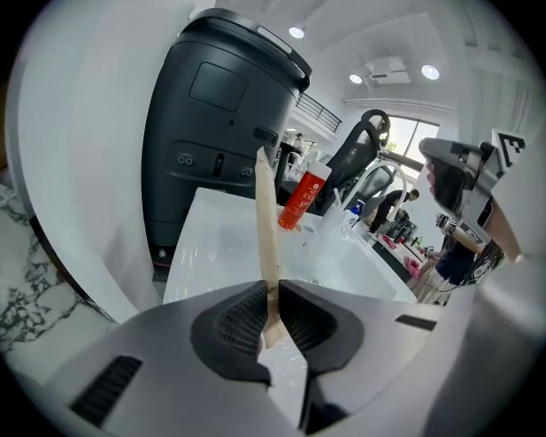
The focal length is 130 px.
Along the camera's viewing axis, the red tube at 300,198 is 34.8 centimetres out.
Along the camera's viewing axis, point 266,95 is 36.8 centimetres out.
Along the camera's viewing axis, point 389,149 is 340.5 centimetres out.
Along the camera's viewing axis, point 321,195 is 83.7 centimetres out.
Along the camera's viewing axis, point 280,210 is 43.6 centimetres out.
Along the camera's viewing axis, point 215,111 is 32.6 centimetres out.
